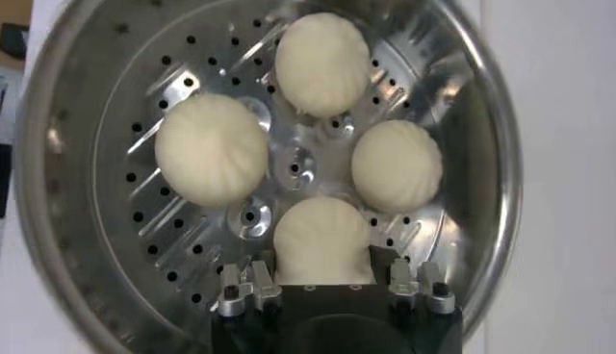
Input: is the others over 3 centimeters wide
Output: Yes.
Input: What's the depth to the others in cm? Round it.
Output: 19 centimeters.
